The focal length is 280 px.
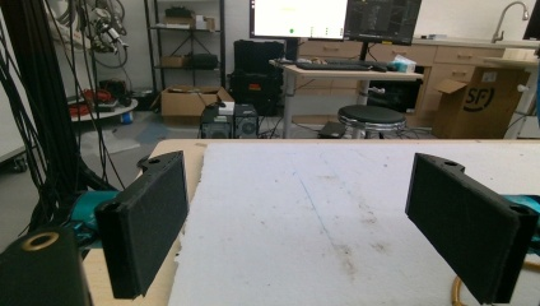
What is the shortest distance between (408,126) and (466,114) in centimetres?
60.5

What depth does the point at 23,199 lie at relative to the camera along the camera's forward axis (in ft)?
5.012

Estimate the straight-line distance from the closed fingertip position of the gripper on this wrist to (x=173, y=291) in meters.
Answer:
0.154

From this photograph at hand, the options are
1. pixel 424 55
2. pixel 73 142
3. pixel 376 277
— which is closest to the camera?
pixel 376 277

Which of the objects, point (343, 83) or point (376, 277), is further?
point (343, 83)

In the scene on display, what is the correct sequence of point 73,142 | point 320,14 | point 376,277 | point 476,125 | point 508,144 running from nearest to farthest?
point 376,277, point 508,144, point 73,142, point 320,14, point 476,125

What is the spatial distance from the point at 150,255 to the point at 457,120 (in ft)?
9.768

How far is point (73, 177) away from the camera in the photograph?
109.0 centimetres

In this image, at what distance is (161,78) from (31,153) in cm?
258.3

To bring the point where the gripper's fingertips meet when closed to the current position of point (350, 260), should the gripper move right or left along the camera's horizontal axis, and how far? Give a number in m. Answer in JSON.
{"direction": "right", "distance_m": 0.061}

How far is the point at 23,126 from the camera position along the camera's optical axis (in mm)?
842

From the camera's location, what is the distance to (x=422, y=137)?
274.6cm

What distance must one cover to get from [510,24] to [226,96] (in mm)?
3292

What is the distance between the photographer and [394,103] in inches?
114.47

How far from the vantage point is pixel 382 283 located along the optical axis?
219 mm

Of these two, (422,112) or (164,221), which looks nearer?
(164,221)

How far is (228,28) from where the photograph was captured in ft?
10.033

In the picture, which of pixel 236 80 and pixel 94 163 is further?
pixel 236 80

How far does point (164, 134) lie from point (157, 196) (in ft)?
8.353

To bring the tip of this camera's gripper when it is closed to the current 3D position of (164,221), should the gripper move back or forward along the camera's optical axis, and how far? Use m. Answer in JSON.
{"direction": "back", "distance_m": 0.033}

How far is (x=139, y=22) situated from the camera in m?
2.994

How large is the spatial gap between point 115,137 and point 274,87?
1586mm

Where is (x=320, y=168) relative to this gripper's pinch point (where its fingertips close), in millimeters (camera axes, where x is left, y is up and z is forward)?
(-64, -16, 293)

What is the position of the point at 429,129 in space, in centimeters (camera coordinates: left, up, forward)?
(-171.1, 25.5, 295.2)

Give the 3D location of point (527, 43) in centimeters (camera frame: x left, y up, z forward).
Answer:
(-262.0, 111.0, 280.1)

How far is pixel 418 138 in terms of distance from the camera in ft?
8.936

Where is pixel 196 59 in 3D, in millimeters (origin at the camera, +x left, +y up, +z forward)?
(823, 1049, 3088)
